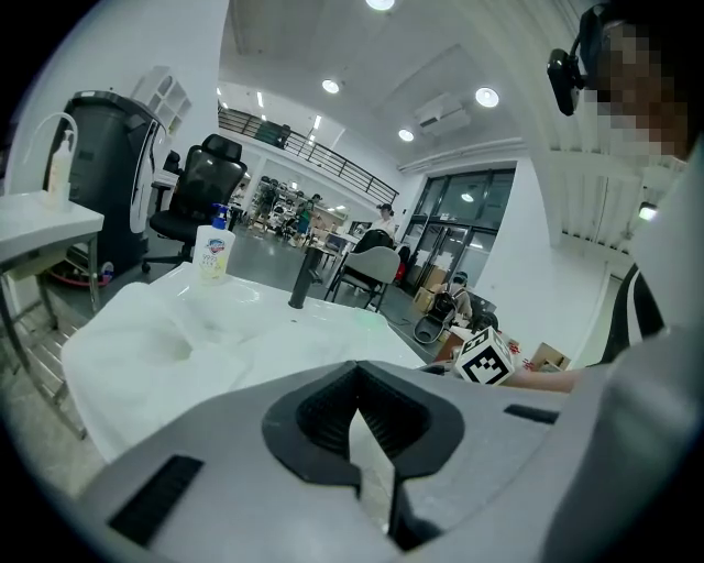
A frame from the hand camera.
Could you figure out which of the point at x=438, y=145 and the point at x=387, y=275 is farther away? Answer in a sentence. The point at x=438, y=145 sits farther back.
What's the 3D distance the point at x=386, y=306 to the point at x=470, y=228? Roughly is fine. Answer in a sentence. My estimate is 11 feet.
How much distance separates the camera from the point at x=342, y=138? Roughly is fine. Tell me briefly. 17 feet.
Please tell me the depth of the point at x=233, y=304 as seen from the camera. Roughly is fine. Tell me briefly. 1 foot from the camera.
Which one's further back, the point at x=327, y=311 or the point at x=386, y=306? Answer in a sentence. The farther one is the point at x=386, y=306.
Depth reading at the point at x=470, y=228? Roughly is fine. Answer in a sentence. The camera is 13 feet from the point at x=470, y=228.
